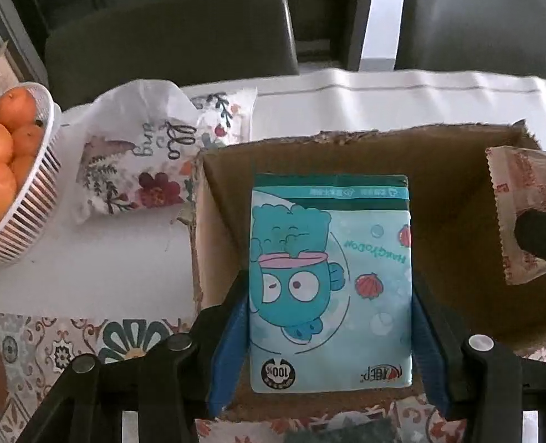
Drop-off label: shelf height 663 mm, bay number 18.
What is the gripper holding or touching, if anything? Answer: It is holding a teal packet with a cartoon face on it.
Depth estimate for point [488, 58], please. Answer in centimeters. Don't use digits. Answer: Forty-four centimetres
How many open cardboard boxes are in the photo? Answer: One.
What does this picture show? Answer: A gripper holds a teal packet with a cartoon character on it over an open cardboard box on a table with a floral-patterned covering, with a white basket of orange fruit to the left.
The plastic bag at pixel [149, 147] — depth in centimeters? Don't use digits. Answer: Thirty-one centimetres
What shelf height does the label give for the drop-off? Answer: 663 mm
